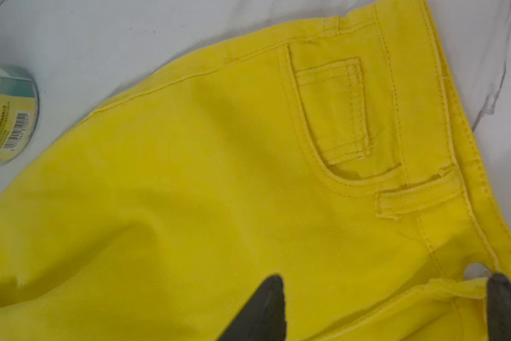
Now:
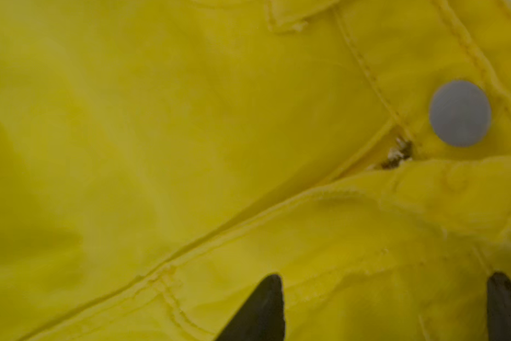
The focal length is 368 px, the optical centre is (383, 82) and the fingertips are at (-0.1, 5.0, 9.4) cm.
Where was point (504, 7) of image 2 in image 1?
[504, 227]
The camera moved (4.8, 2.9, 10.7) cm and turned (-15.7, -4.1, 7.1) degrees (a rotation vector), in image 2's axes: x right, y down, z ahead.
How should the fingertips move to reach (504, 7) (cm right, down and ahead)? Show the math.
Same point in image 1: (504, 227)
Lens distortion: small, but non-square pixels can throw off triangulation
Depth ≈ 10.6 cm
Right of the camera ≈ 3.5 cm
Down from the camera ≈ -2.0 cm
From the fingertips = (right, down, depth) - fingertips = (3.5, -2.0, 10.6) - (-0.1, 5.0, 9.4) = (3.6, -7.0, 1.2) cm
Is that point where the fingertips would close? no
